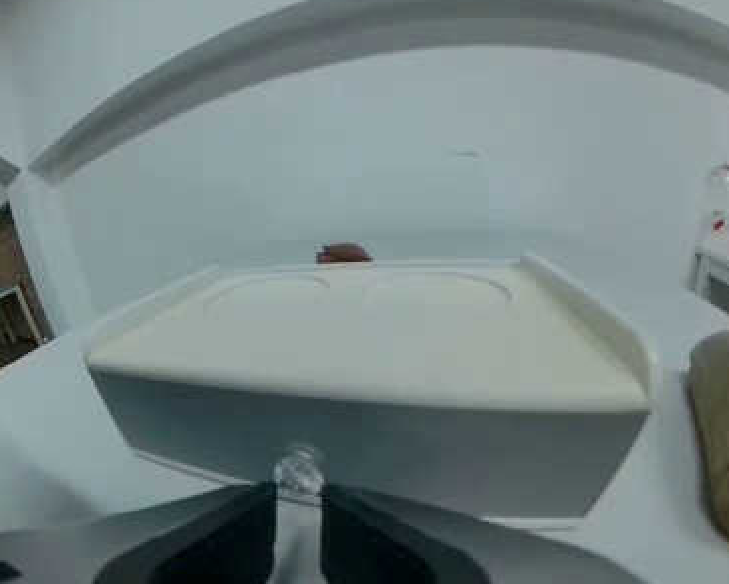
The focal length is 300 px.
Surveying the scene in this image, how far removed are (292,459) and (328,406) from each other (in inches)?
1.37

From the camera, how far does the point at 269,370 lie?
9.5cm

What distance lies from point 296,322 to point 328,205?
903 mm

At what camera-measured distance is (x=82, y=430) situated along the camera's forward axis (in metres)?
0.140

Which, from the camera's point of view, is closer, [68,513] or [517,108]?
[68,513]

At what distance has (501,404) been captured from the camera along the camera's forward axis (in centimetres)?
7.9

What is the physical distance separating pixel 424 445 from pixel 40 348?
1.703 feet

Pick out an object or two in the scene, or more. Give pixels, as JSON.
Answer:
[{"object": "small clear drawer knob", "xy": [300, 471]}]

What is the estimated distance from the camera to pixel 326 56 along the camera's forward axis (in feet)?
2.720

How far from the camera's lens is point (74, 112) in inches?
33.32

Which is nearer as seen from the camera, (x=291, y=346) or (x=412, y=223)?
(x=291, y=346)

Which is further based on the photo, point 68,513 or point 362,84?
point 362,84

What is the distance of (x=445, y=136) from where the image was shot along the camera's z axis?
87.6cm

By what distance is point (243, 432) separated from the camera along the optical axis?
9.8cm

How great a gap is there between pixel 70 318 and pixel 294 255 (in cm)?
149.9

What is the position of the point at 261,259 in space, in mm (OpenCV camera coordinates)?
(-377, -128, 1069)

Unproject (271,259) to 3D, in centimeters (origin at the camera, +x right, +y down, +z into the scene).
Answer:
(-33.6, -12.6, 106.3)

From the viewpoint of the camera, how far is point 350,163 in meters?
0.933
